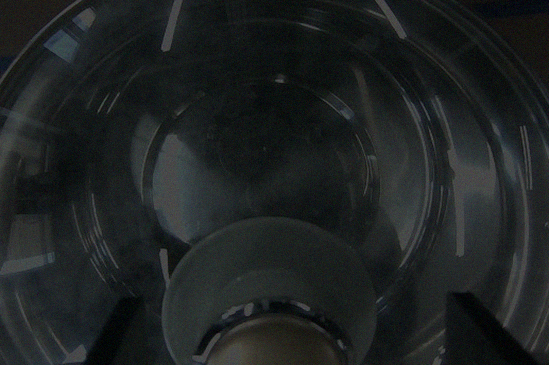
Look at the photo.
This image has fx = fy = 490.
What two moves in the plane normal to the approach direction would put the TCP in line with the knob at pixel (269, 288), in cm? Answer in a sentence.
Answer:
For the TCP to aim directly at the knob at pixel (269, 288), the required in-plane correction is 0.8 centimetres to the left and 1.7 centimetres up.
